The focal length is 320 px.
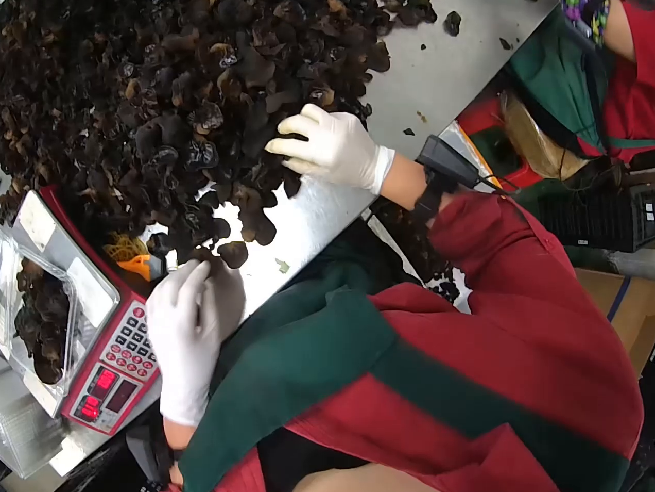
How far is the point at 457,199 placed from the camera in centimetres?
33.2

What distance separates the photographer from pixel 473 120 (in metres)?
0.920

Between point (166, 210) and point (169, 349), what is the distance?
0.594ft

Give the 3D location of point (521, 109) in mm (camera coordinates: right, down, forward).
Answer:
(522, -343, 658)

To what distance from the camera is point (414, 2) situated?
0.397 m

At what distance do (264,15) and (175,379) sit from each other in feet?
1.481

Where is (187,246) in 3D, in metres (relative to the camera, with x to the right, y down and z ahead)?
(-0.185, 0.001, 0.392)

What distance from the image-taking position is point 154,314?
29.1cm

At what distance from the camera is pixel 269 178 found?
0.384 m

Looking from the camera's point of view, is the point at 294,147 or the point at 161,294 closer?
the point at 161,294

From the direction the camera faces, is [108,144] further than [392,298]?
Yes

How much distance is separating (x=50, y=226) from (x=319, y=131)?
1.172 feet

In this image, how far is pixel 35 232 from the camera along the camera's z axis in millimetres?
285

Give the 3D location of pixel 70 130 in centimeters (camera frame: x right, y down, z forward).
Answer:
(-41.3, -19.3, 36.4)

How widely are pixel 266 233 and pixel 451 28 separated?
0.446m

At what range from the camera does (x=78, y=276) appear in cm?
29.5

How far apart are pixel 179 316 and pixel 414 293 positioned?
229 mm

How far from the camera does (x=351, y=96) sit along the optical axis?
0.385 metres

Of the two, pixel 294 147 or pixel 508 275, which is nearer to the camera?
pixel 508 275

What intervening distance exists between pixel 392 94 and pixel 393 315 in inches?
12.63

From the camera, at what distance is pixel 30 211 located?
0.931ft
